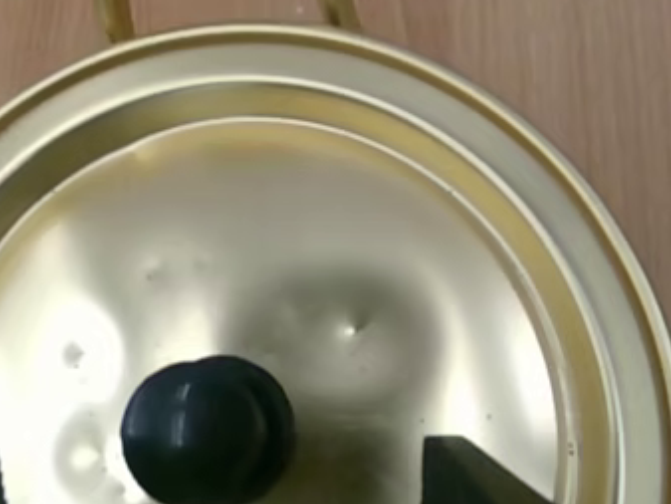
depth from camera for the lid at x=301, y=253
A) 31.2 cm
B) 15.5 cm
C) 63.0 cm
B
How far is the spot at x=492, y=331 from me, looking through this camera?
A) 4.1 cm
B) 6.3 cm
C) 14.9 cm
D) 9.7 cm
C
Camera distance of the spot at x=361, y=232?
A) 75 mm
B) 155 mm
B
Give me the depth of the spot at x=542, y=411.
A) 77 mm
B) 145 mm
B
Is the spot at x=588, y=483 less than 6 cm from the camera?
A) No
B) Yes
A
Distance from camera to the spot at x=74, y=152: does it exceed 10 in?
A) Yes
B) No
B
